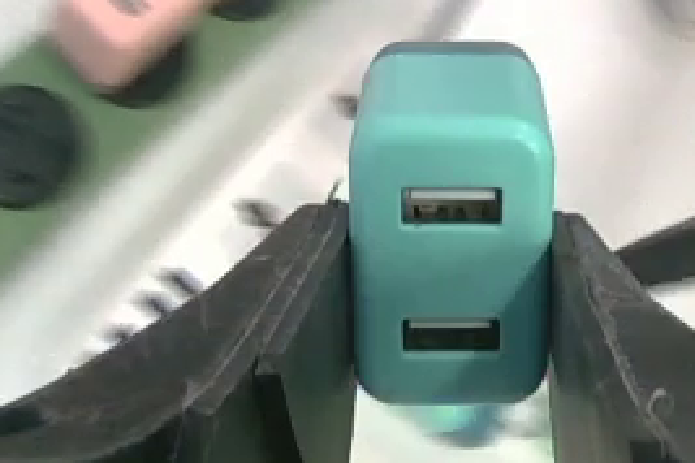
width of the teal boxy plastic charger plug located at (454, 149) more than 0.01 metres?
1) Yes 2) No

1) Yes

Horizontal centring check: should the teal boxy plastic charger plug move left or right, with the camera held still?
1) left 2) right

1) left

